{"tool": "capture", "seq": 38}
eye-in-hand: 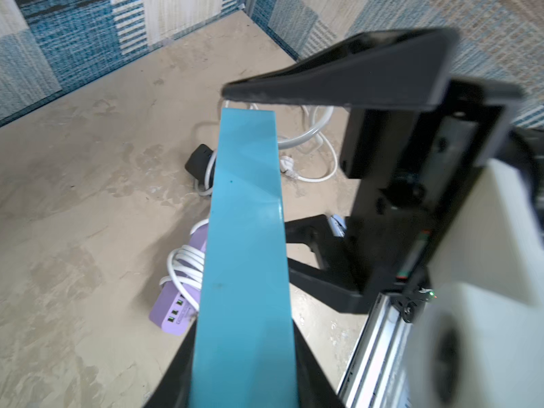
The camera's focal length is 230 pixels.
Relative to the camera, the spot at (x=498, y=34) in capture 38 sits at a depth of 478 millimetres.
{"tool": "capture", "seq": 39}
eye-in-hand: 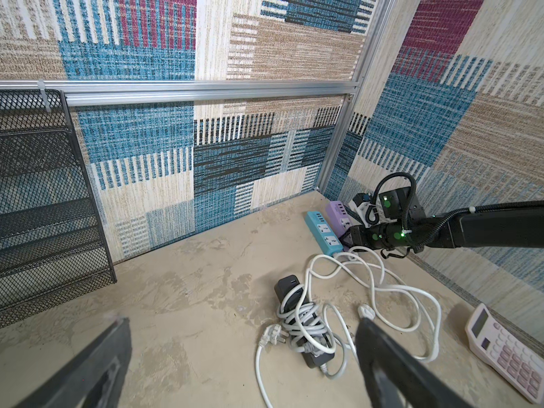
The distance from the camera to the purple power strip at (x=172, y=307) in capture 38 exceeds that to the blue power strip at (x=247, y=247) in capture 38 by 205 millimetres.
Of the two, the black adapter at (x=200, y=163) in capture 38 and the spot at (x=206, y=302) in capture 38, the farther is the black adapter at (x=200, y=163) in capture 38.
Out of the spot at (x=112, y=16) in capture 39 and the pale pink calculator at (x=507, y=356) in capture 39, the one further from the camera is the pale pink calculator at (x=507, y=356) in capture 39.
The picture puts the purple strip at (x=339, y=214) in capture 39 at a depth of 774 millimetres.
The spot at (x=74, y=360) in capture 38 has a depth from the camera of 281 millimetres.
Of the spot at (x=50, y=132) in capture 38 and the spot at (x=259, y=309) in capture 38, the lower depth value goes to the spot at (x=259, y=309) in capture 38.
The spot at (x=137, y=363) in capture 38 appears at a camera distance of 309 millimetres.
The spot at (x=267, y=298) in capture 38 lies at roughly 82 millimetres from the camera.
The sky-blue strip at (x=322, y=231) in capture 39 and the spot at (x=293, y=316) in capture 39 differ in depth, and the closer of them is the spot at (x=293, y=316) in capture 39.
